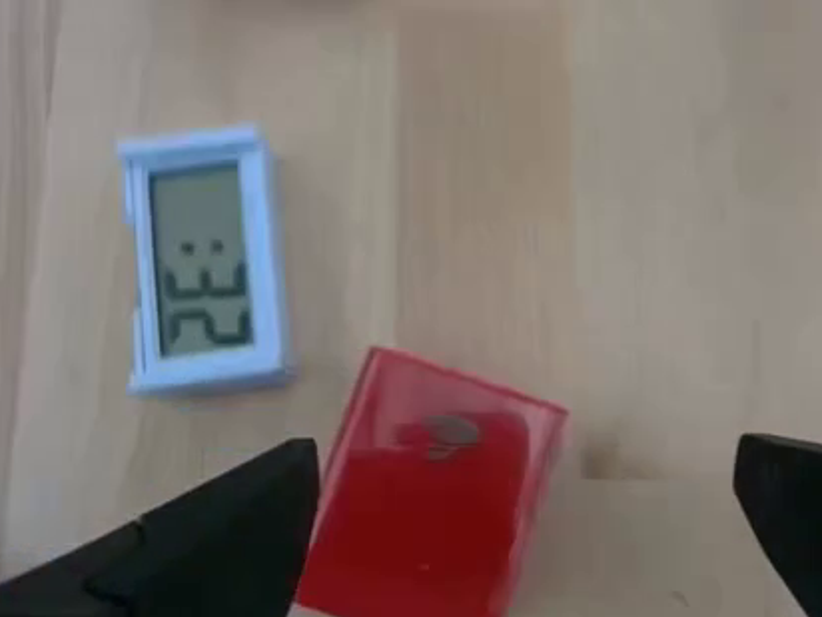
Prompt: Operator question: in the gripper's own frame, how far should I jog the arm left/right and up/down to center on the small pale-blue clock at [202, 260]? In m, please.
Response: 0.076 m left, 0.023 m up

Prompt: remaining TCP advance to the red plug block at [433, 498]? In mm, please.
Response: Approximately 19 mm

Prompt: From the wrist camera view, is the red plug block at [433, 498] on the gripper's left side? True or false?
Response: True

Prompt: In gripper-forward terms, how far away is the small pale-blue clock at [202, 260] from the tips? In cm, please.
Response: Approximately 5.9 cm

